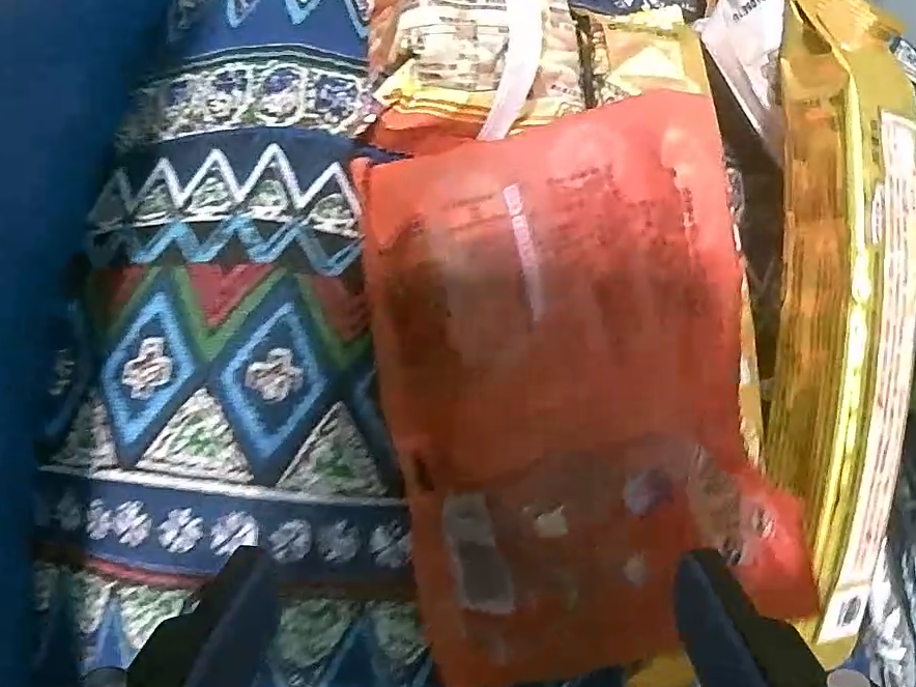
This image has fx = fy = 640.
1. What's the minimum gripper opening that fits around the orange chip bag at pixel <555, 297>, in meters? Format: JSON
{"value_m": 0.089}
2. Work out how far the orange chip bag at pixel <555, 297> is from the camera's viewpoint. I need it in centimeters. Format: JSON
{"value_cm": 15.2}
